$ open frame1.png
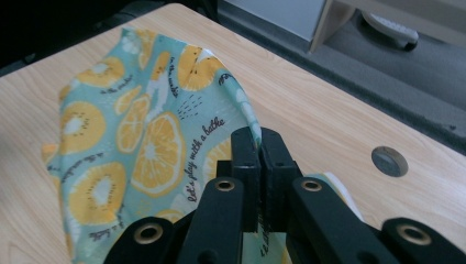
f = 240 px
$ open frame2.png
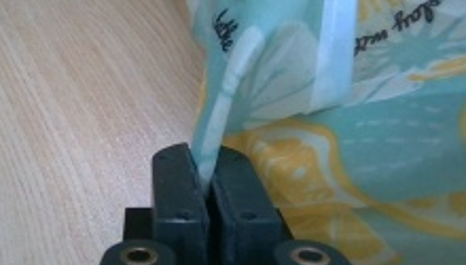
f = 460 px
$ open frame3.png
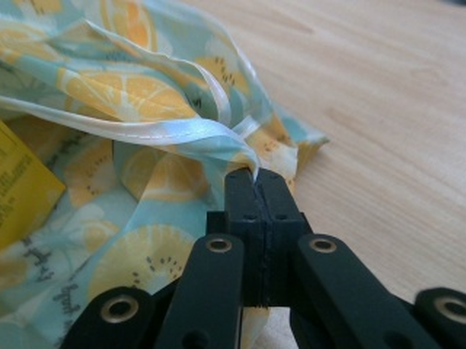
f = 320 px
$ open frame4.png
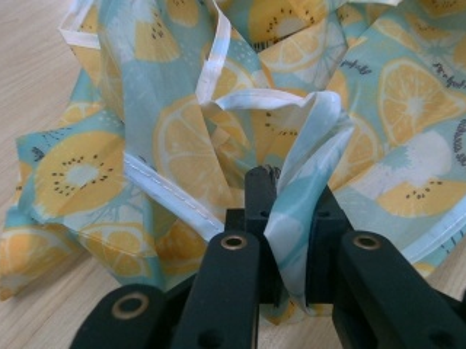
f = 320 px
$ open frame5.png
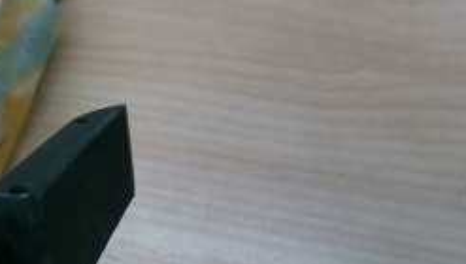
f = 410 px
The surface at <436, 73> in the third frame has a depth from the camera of 18.8 cm.
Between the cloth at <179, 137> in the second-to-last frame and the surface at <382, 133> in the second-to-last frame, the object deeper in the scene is the surface at <382, 133> in the second-to-last frame.
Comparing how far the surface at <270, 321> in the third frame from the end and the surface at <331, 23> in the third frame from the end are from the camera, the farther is the surface at <331, 23> in the third frame from the end.
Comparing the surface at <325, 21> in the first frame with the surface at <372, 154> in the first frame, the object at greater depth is the surface at <325, 21> in the first frame.
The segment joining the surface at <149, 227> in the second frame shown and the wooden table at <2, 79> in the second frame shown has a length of 10.5 cm.
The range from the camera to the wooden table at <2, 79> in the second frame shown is 15.6 cm.
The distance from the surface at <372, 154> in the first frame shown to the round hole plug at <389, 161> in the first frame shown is 2.3 cm.
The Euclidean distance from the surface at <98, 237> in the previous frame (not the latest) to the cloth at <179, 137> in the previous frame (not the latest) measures 5.0 cm.
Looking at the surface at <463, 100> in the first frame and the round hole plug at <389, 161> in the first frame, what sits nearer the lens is the round hole plug at <389, 161> in the first frame.
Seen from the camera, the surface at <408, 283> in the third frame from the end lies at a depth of 13.3 cm.
